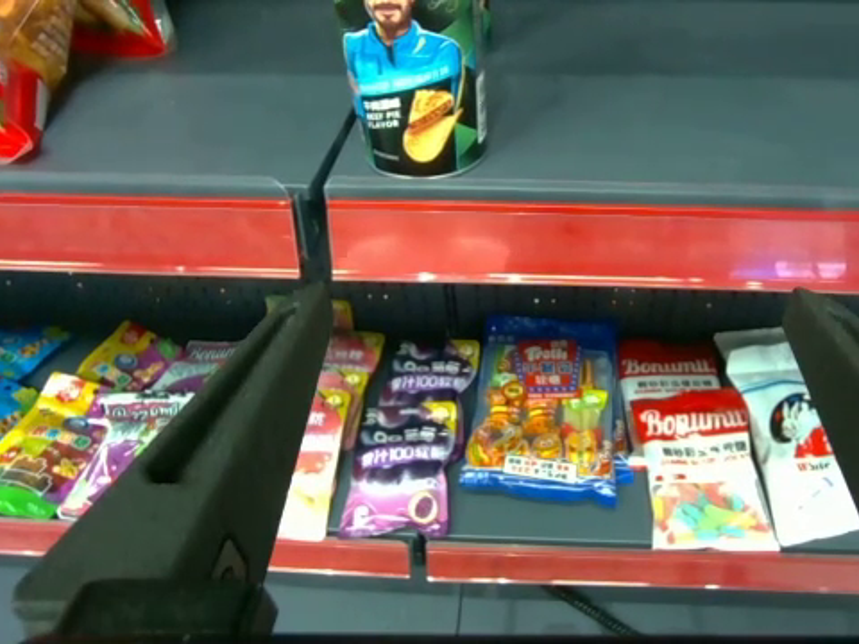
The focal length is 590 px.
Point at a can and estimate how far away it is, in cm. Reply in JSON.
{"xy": [414, 38], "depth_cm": 24.7}
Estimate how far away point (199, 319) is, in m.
0.80
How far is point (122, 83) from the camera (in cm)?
38.6
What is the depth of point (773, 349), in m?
0.66
